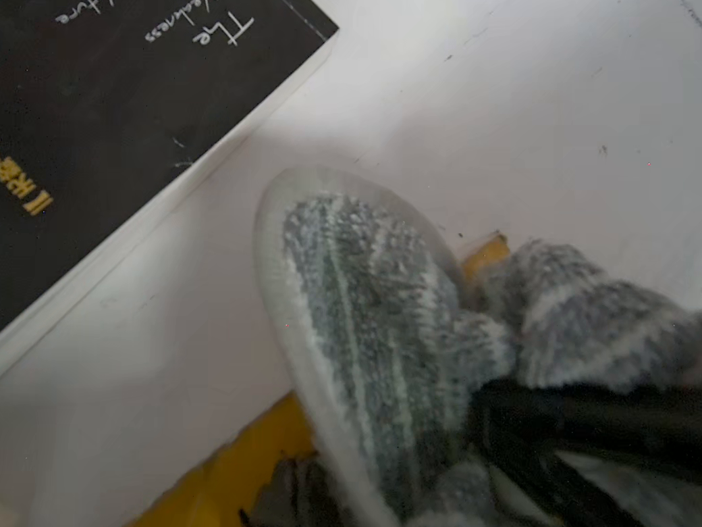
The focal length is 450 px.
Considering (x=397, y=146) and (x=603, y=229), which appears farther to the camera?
(x=603, y=229)

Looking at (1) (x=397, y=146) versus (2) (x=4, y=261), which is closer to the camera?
(2) (x=4, y=261)

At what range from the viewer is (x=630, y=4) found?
0.613ft

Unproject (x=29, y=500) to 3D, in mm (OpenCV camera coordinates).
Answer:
(-76, 52, 102)

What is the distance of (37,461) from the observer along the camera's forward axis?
0.103m

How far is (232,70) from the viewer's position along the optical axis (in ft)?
0.390

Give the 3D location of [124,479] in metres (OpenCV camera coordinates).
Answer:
(-0.055, 0.049, 0.108)

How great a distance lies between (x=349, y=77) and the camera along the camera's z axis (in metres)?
0.143

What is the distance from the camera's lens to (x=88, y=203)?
0.325ft

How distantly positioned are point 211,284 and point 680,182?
0.557ft

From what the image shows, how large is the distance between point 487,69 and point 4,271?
15.5cm

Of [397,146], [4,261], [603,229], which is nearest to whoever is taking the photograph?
[4,261]

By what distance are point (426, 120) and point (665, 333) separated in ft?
0.286

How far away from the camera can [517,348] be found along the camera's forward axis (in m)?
0.103

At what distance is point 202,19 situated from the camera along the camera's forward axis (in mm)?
119

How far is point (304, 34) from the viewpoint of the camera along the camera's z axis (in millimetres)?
128

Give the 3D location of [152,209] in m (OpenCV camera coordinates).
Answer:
(-0.049, -0.012, 0.106)

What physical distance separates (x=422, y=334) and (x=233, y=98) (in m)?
0.075

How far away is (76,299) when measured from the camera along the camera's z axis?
0.352 ft

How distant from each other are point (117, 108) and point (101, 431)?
0.248ft

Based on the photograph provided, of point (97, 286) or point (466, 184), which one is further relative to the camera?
point (466, 184)

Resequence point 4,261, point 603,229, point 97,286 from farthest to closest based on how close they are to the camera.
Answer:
point 603,229, point 97,286, point 4,261

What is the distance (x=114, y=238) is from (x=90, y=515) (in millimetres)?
61
